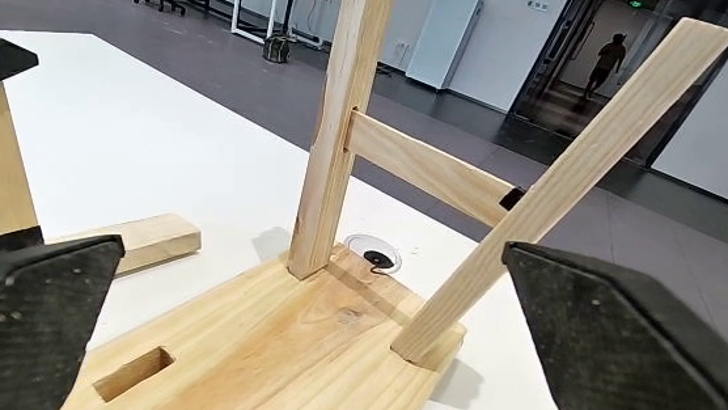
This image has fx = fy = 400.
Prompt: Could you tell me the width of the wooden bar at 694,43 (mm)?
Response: 19 millimetres

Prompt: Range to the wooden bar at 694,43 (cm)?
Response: The depth is 15.0 centimetres.

